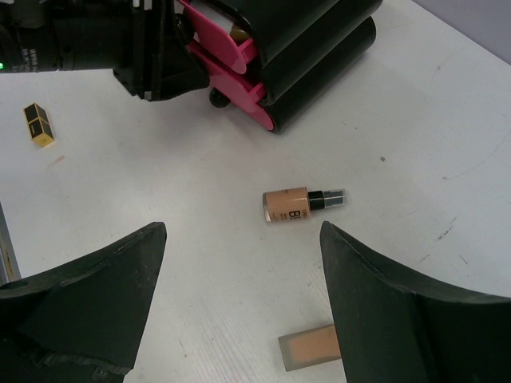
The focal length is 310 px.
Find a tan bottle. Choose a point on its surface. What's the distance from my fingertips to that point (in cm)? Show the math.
Where the fingertips would meet: pixel (242, 231), depth: about 14.9 cm
Tan bottle: pixel (290, 203), depth: about 35.5 cm
Forward = object depth - fingertip depth = 35.5 - 14.9 = 20.6 cm
Right of the fingertips: about 4.5 cm
Down from the fingertips: about -0.8 cm
Distance = sqrt(forward^2 + right^2 + down^2) = sqrt(20.6^2 + 4.5^2 + (-0.8)^2) = 21.1 cm
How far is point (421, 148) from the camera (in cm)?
38.7
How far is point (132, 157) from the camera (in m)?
0.46
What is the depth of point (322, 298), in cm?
34.3
